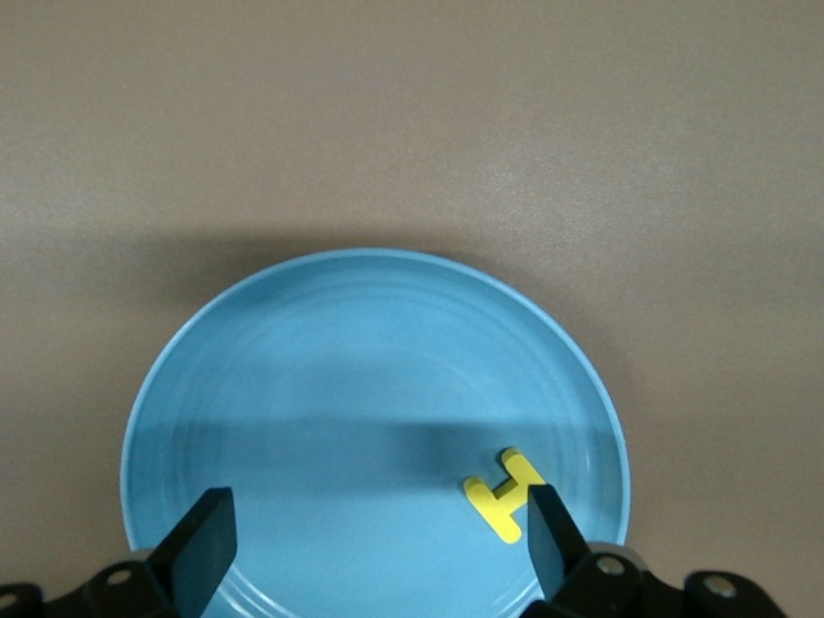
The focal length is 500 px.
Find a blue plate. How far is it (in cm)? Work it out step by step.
Position in the image: (353, 380)
Edges: (126, 433), (621, 433)
Span in the image = 621 - 126 = 495 px
Actual span ≈ 18.7 cm
Depth = focal length × actual span / span in the image = 500 × 18.7 / 495 = 18.9 cm
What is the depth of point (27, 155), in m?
0.201
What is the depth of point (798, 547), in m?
0.219
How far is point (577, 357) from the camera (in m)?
0.182
